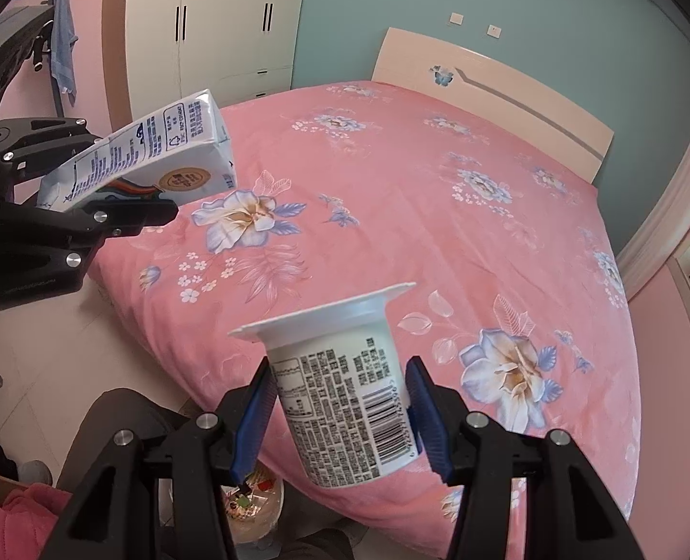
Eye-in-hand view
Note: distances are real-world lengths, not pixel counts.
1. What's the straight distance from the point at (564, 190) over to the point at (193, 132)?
I'd say 66.7 inches.
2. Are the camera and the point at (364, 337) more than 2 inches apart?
yes
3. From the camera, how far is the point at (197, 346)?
That's 15.8 inches.
